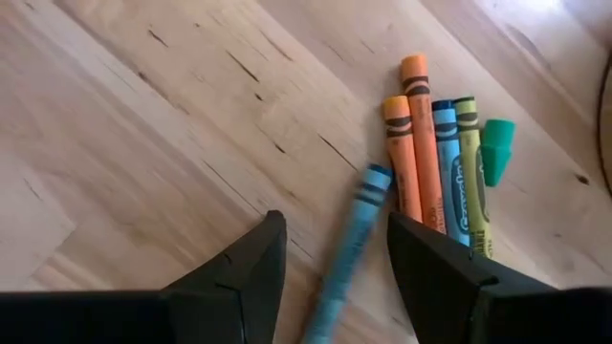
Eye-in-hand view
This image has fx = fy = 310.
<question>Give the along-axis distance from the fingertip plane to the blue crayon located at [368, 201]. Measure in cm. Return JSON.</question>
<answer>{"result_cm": 0.5}</answer>
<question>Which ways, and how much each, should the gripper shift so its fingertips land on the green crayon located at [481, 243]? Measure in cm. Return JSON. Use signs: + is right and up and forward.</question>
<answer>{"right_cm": 5.2, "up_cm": -1.0, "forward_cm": 0.2}</answer>
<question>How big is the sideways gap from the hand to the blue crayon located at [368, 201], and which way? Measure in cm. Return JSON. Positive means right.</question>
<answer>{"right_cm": 1.0}</answer>
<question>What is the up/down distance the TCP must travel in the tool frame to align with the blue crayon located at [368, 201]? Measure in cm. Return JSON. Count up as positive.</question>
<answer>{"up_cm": 0.6}</answer>
